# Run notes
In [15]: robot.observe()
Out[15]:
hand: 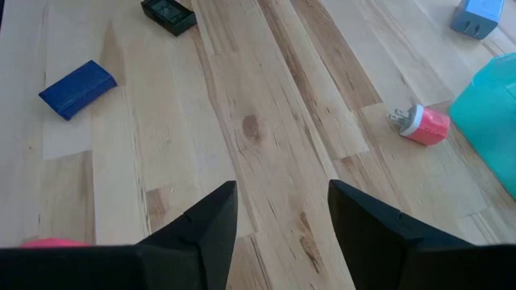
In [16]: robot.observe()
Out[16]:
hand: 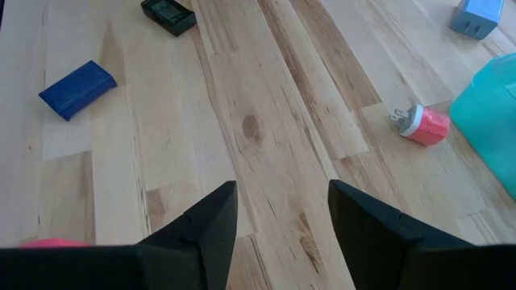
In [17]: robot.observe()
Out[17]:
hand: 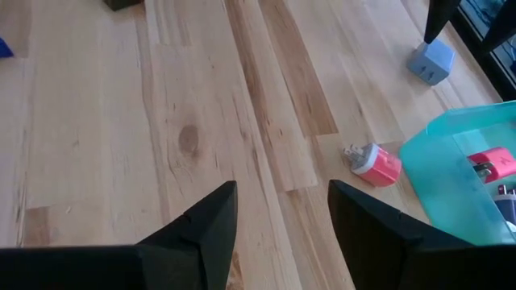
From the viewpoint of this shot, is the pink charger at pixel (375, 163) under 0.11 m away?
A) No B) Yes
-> A
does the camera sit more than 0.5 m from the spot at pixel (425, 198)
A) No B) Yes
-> A
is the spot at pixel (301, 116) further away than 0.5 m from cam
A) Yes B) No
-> B
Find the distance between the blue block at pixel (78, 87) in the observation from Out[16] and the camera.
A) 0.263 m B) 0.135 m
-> A
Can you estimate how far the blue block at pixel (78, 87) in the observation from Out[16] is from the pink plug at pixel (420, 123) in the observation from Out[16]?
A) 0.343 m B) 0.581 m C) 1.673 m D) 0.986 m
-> A
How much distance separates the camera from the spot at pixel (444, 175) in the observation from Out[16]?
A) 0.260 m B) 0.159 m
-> A
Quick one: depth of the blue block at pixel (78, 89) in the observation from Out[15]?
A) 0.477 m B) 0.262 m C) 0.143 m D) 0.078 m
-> B
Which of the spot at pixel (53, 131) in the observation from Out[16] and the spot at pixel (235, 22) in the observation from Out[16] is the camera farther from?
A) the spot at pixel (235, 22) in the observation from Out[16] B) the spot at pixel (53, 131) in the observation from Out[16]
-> A
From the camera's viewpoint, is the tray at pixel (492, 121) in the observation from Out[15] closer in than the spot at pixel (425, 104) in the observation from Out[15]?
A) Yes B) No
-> A
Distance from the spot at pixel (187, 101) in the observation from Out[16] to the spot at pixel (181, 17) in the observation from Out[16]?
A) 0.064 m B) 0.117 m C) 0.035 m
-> B
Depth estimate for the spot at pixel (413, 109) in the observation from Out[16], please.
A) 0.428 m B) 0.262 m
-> B
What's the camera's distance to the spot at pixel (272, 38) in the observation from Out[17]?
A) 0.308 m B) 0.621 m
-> A
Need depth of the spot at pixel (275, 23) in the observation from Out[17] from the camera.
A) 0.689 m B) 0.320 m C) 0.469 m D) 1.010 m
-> B
